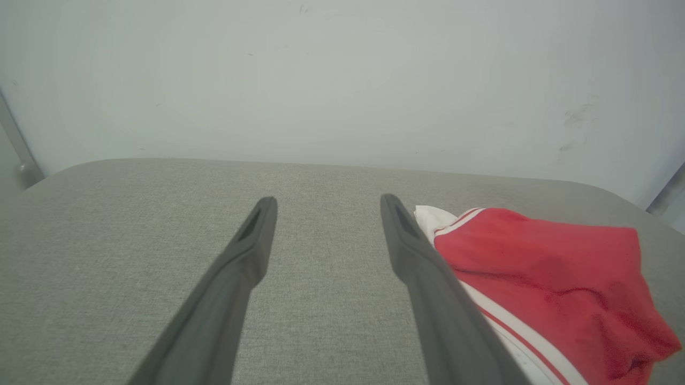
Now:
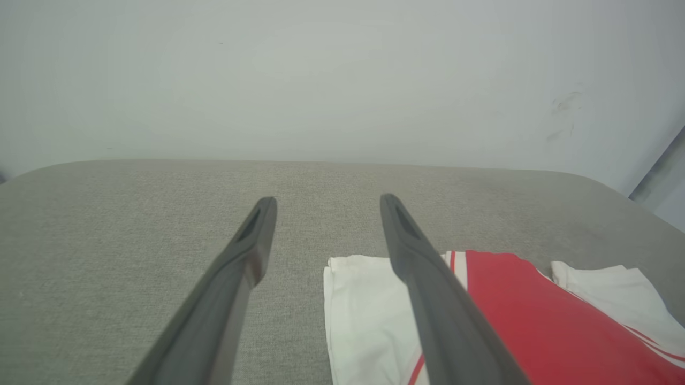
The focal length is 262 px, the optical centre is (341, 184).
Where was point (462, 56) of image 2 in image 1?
[475, 68]
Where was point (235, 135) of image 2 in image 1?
[258, 139]
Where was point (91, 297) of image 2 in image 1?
[140, 272]
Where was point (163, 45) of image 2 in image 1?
[197, 55]
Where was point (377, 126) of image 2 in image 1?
[391, 134]
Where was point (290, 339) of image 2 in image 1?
[315, 314]
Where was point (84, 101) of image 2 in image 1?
[122, 104]
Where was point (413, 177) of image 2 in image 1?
[427, 181]
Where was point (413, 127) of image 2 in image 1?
[427, 135]
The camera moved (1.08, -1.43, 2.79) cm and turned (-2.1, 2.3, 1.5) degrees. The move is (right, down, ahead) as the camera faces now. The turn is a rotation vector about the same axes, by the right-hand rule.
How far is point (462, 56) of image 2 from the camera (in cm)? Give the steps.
Match in image 1: (475, 68)
Lens distortion: small
With the camera's turn undone = (475, 68) rotated by (2.1, -2.3, -1.5) degrees = (461, 55)
Parallax in x = 461 - 462 = -1 px, too small to triangulate
Depth by eye ≈ 56.9 cm
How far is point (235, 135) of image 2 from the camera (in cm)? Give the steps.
Match in image 1: (258, 139)
Lens distortion: small
With the camera's turn undone = (258, 139) rotated by (2.1, -2.3, -1.5) degrees = (244, 131)
Parallax in x = 244 - 235 = 9 px, too small to triangulate
Depth by eye ≈ 58.8 cm
